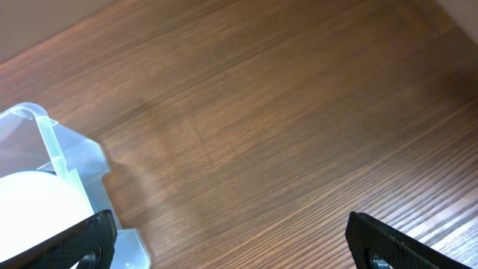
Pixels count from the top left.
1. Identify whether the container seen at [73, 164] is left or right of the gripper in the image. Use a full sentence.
To center on the container, the arm must translate left.
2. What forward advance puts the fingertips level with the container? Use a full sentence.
Measured along the approach axis, the fingertips are short of the container by 18.6cm.
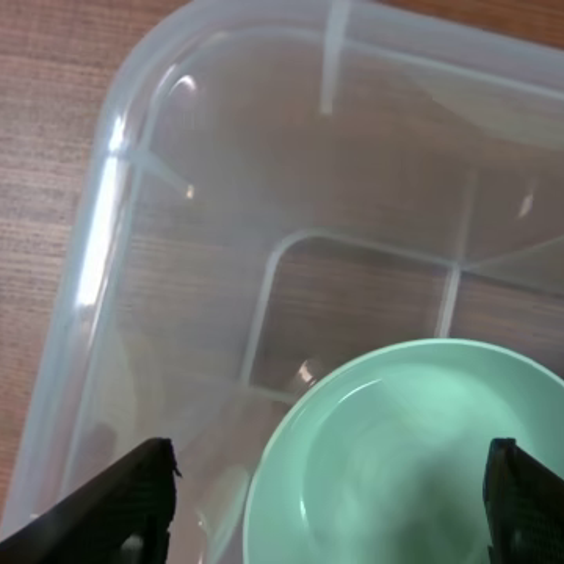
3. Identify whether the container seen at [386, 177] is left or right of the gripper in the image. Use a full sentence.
To center on the container seen at [386, 177], the arm must translate right.
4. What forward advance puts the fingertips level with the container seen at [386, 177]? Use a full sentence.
Measured along the approach axis, the fingertips are short of the container seen at [386, 177] by 6.4cm.
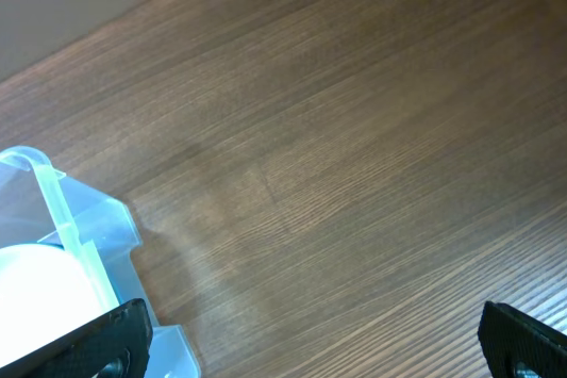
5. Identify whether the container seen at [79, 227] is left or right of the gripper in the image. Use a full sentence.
To center on the container, the arm must translate left.
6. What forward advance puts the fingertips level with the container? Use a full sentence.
Measured along the approach axis, the fingertips are short of the container by 17.4cm.
